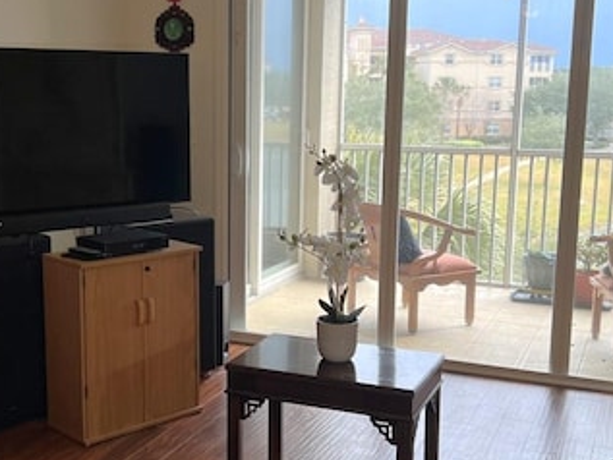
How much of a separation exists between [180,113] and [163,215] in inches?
18.7

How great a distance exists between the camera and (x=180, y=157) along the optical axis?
4.02 metres

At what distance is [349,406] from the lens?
8.33 ft

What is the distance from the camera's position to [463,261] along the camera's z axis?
14.9 feet

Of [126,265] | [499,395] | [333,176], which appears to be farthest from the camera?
[499,395]

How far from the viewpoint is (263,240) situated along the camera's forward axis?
4.90 m

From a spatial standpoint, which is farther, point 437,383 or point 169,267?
point 169,267

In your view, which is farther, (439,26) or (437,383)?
(439,26)

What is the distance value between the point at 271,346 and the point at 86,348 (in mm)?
859

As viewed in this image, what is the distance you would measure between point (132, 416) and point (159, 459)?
1.00 feet

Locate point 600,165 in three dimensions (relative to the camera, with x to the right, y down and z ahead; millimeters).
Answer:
(1342, -296, 4119)

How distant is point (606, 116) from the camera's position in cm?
409

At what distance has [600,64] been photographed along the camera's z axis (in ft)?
13.3

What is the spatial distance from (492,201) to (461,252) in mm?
307

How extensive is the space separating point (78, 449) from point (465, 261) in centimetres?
218

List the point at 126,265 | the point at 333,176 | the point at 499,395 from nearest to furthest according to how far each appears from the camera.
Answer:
the point at 333,176 < the point at 126,265 < the point at 499,395

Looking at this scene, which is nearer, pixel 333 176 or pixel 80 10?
pixel 333 176

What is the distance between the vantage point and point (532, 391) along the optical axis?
13.6 ft

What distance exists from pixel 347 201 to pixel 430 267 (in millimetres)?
1930

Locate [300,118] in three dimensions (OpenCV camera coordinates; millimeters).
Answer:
(-35, -608, 4816)

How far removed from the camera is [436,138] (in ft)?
14.5

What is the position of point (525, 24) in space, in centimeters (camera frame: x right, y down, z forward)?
(102, -96, 419)

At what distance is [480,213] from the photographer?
4.46 meters
